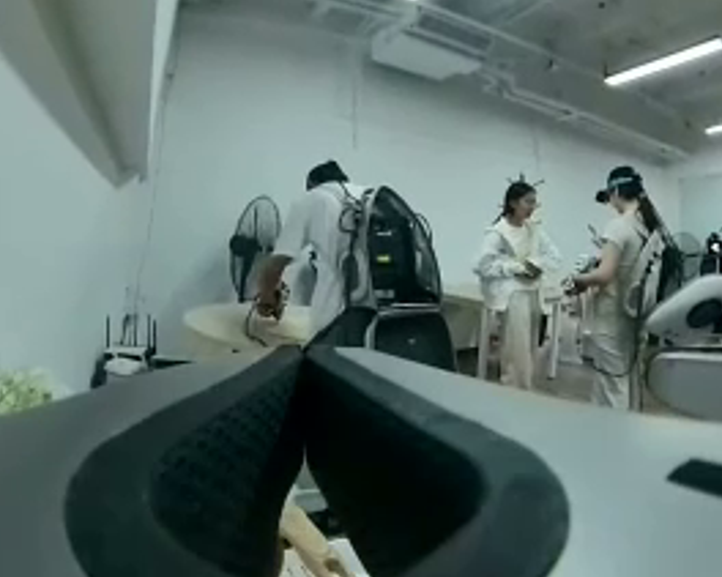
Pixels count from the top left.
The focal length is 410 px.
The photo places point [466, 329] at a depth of 4.13 m.
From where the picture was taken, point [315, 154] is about 3.34 m away.
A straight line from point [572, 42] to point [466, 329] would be 3.08 m long.
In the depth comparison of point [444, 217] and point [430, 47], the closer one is point [430, 47].
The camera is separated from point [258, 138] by 3.10 m.
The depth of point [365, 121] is 3.51 m.
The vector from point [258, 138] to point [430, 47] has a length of 1.65 m.
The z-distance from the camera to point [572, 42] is 3.57 m.
